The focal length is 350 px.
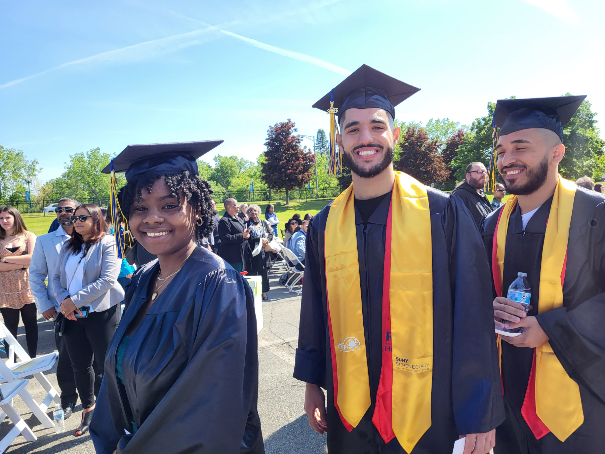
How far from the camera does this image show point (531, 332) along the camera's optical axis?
5.47 feet

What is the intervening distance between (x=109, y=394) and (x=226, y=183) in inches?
2732

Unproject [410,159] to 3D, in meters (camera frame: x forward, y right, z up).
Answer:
(29.19, 9.16, 5.69)

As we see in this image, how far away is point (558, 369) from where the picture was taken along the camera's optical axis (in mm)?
1688

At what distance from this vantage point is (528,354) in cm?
180

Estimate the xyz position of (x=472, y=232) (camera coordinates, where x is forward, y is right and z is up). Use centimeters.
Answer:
(151, 74, -2)

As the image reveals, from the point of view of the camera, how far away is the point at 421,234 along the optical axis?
1.54 meters

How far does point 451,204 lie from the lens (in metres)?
1.59

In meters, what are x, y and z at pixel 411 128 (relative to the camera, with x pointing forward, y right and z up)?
(29.47, 9.27, 8.39)

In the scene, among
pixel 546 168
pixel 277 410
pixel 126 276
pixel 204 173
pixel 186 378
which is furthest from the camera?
pixel 204 173

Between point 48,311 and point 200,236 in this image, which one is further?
point 48,311

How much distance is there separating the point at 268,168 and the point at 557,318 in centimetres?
2897

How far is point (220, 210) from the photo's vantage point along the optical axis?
97.2ft

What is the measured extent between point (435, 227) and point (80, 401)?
402 centimetres

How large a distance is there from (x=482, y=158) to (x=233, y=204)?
29362mm

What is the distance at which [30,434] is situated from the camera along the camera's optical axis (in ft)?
9.52

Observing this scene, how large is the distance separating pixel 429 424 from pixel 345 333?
0.51 meters

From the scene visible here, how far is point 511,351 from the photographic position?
6.15 ft

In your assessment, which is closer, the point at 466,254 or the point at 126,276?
the point at 466,254

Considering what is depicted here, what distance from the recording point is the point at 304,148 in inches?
1183

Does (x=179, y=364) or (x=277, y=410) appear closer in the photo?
(x=179, y=364)

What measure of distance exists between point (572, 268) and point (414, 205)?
87 centimetres

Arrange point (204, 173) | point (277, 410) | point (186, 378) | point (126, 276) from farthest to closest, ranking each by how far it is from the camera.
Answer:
point (204, 173)
point (126, 276)
point (277, 410)
point (186, 378)
